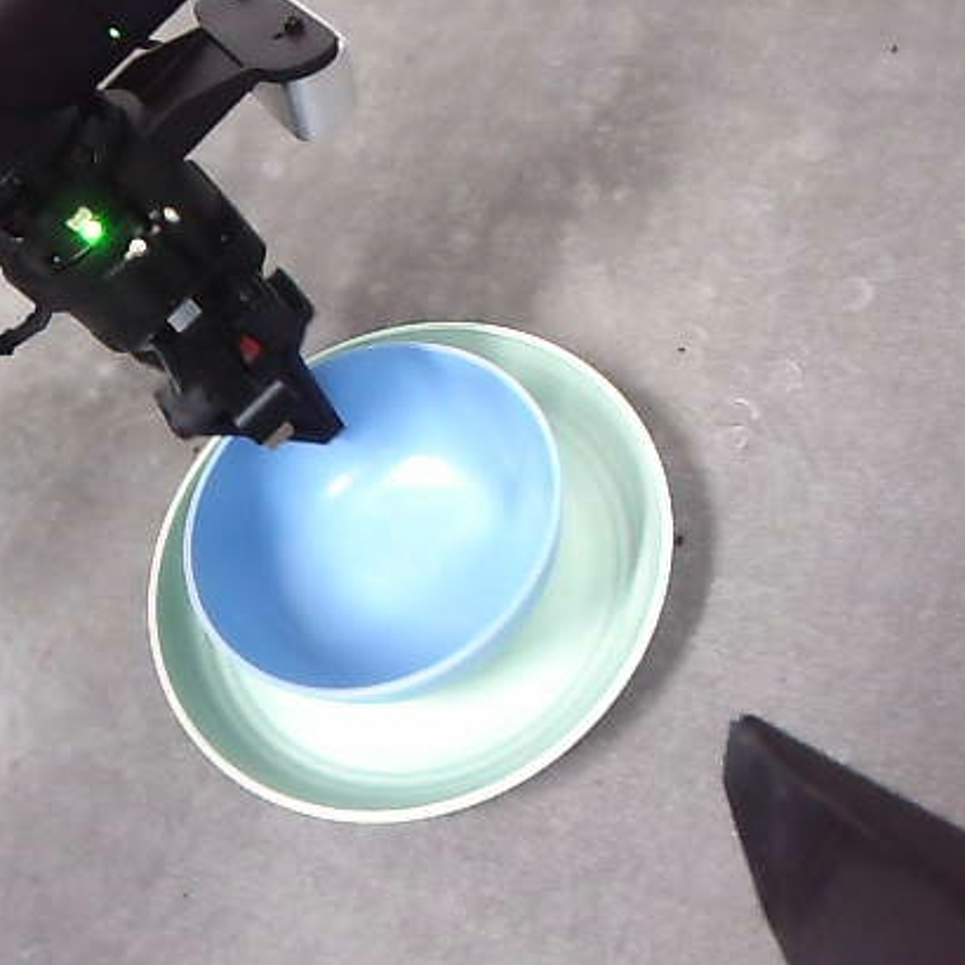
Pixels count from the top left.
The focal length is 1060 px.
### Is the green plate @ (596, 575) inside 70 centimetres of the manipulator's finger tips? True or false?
True

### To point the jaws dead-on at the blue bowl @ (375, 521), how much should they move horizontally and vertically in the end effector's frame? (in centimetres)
right: 1.6; down: 8.8

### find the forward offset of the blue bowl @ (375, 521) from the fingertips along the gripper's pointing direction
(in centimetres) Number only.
28.2

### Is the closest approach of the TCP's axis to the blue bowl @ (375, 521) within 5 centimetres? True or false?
False

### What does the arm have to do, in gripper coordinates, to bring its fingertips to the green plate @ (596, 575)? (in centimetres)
right: 9.3; down: 9.0; forward: 23.7

